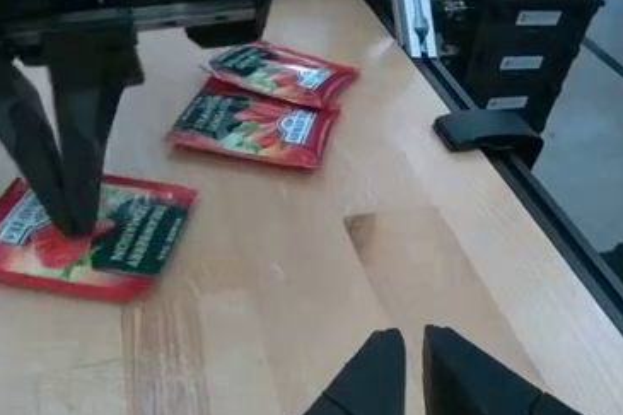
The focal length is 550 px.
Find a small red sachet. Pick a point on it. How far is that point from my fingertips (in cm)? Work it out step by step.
Where the fingertips would meet: at (407, 341), depth ≈ 11.0 cm
Small red sachet: at (273, 70), depth ≈ 31.3 cm
Forward = object depth - fingertip depth = 31.3 - 11.0 = 20.3 cm
Right of the fingertips ≈ -5.7 cm
Down from the fingertips ≈ -11.8 cm
Total distance = √(forward² + right² + down²) = √(20.3² + (-5.7)² + (-11.8)²) = 24.2 cm
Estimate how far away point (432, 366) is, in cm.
9.1
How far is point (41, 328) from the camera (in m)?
0.188
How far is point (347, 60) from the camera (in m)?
0.351
